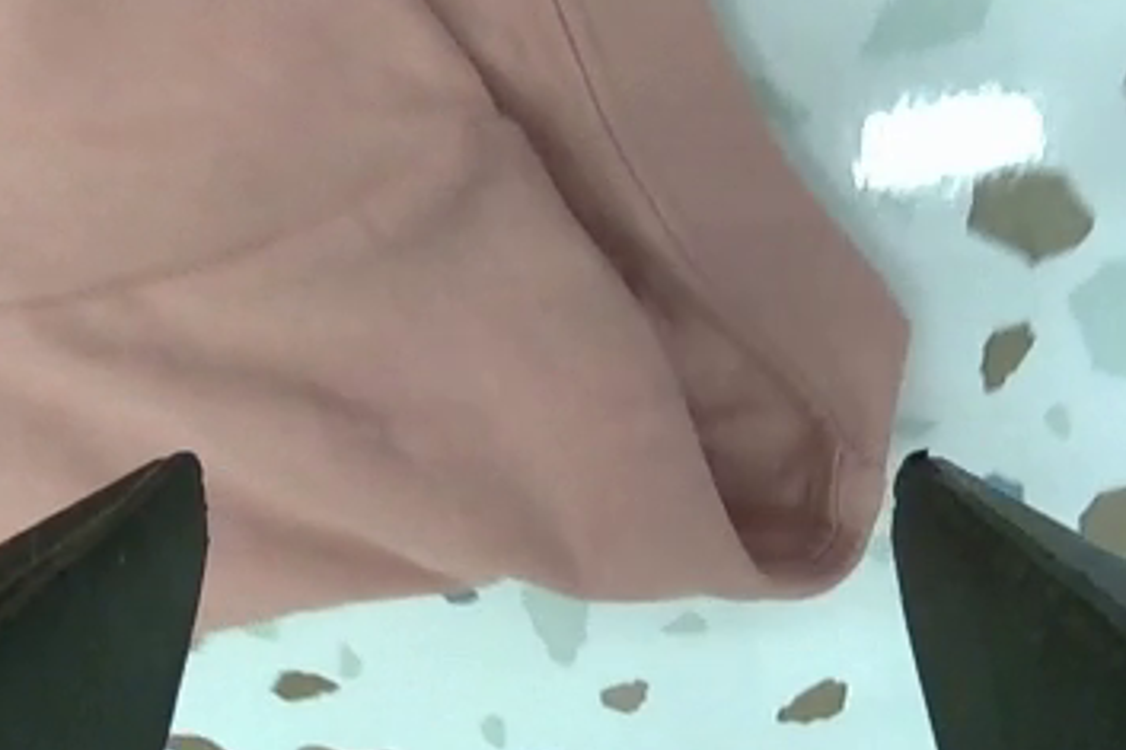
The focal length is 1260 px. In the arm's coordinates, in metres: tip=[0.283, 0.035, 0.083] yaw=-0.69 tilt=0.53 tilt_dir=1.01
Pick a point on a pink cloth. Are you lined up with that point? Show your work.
Pink cloth: pixel (110, 14)
Where the gripper would land: (584, 290)
Offset right in the image ≈ -0.079 m
Offset up in the image ≈ 0.047 m
Image right, in the arm's axes = (cos(yaw), sin(yaw)) = (cos(-0.69), sin(-0.69)) = (0.771, -0.637)
Image up, in the arm's axes = (-sin(yaw), cos(yaw)) = (0.637, 0.771)
Move = offset right * image right + offset up * image up = -0.079 * (0.771, -0.637) + 0.047 * (0.637, 0.771) = (-0.031, 0.087) m
New position = tip + move = (0.283, 0.035) + (-0.031, 0.087) = (0.252, 0.122) m
Length of the move = sqrt((-0.031)^2 + 0.087^2) = 0.092 m
Lined up (within 0.02 m)? 0.092 >= 0.02, so no
